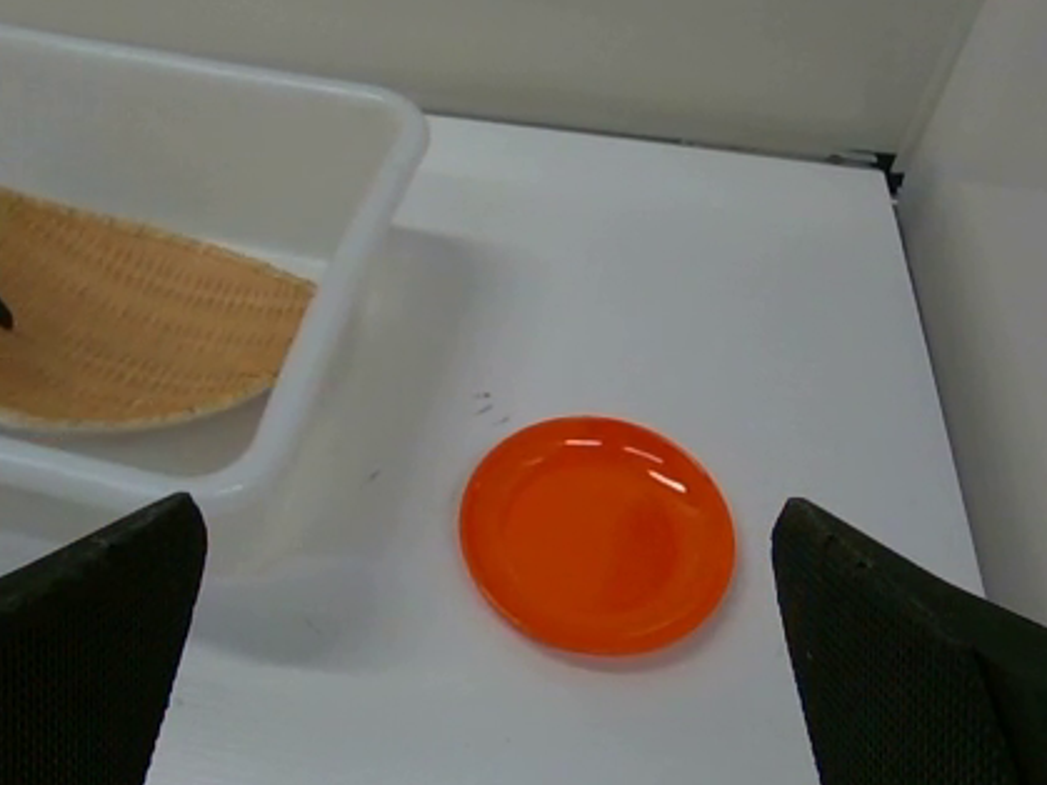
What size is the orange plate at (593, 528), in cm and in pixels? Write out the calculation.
Actual size ≈ 15.0 cm
Edge pixels: (461, 536), (733, 536)
Size in the image = 733 - 461 = 272 px
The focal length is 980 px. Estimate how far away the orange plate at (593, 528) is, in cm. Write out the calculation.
Depth = focal length * actual size / size in the image = 980 * 15.0 / 272 = 54.0 cm
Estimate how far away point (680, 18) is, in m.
0.73
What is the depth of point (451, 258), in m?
0.68
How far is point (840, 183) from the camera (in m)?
0.77
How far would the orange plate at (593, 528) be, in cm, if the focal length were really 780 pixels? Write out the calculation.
Depth = focal length * actual size / size in the image = 780 * 15.0 / 272 = 43.0 cm
